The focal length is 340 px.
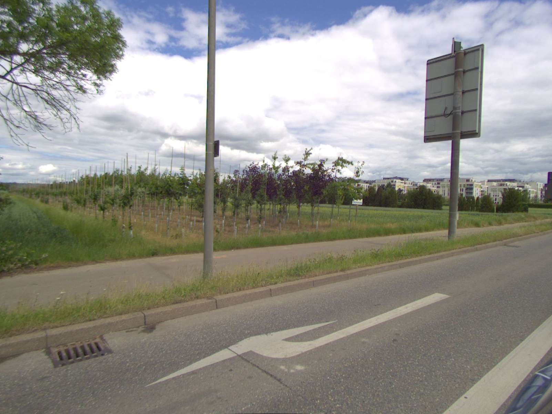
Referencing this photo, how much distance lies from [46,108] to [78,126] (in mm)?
1923

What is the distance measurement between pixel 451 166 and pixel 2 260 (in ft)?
50.0

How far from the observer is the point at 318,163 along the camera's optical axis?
2418cm

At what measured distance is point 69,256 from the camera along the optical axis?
995 centimetres

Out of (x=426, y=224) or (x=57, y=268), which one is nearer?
(x=57, y=268)

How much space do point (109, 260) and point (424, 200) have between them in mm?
72737

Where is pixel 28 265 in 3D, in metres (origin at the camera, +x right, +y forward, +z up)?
(-6.52, 8.96, -1.49)

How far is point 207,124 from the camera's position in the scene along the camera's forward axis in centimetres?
626

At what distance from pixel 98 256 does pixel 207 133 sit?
6.60 m

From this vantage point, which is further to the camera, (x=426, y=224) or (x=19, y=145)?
(x=426, y=224)

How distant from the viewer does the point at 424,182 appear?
241ft

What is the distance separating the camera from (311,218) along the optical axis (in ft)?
106

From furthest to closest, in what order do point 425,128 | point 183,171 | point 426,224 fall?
point 426,224
point 183,171
point 425,128

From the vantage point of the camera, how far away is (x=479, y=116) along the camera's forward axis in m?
13.4

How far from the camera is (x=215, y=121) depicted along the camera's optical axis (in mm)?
6457

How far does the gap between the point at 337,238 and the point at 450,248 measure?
8.43m

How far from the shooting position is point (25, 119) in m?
11.0

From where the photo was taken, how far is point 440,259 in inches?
363

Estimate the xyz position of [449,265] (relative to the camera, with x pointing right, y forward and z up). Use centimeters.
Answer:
(417, 830, -136)

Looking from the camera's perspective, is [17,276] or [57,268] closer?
[17,276]

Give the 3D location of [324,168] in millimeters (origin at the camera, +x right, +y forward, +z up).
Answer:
(3435, 24295, 2629)

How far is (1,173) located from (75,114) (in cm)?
235

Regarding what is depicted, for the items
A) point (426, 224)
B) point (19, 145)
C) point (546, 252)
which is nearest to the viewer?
point (19, 145)
